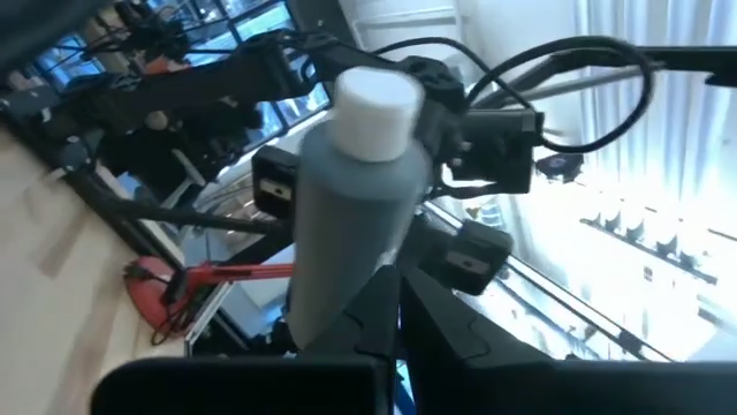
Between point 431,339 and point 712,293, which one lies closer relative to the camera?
point 431,339

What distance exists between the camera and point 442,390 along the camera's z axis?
69 mm

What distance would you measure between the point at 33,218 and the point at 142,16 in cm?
158.1

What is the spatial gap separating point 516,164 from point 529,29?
2748 mm

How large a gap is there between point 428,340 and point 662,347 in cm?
302.2

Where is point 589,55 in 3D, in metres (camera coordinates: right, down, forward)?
(0.490, -0.349, 0.830)

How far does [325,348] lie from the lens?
60 millimetres

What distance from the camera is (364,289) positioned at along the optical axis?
0.282 ft

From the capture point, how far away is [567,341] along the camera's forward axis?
2.922 m

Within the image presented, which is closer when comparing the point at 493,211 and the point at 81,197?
the point at 81,197

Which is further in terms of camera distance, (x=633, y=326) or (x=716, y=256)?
(x=633, y=326)

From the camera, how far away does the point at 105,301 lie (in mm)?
488

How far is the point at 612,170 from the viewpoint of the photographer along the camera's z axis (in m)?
2.042

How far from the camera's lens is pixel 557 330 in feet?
9.829

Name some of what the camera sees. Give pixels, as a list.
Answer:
- white cap (374, 95)

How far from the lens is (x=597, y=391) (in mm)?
36

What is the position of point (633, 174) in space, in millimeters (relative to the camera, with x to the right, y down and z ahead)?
(1373, -192, 1930)

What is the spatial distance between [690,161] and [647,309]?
3.664 ft
